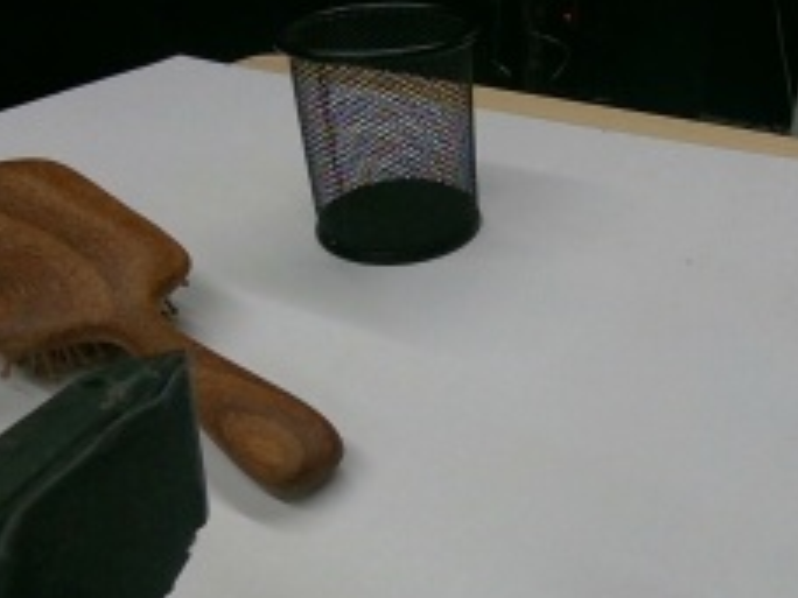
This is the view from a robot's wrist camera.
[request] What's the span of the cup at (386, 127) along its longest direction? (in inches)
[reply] That's around 5.0 in.
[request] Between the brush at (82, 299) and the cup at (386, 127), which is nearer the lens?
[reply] The brush is the nearer one.
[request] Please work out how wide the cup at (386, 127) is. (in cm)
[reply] roughly 7.6 cm
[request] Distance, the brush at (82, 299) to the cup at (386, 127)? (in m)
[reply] I'd say 0.135 m.
